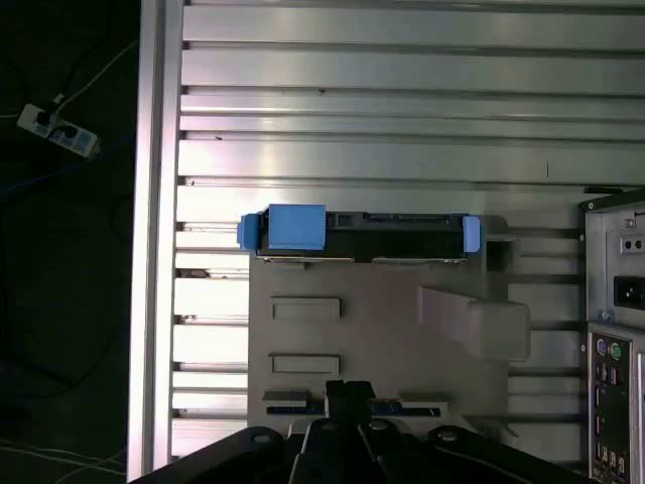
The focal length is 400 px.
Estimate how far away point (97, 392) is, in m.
1.141
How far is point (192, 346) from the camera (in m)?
0.340
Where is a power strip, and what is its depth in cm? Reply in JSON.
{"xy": [84, 143], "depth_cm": 114.7}
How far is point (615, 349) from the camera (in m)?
0.302
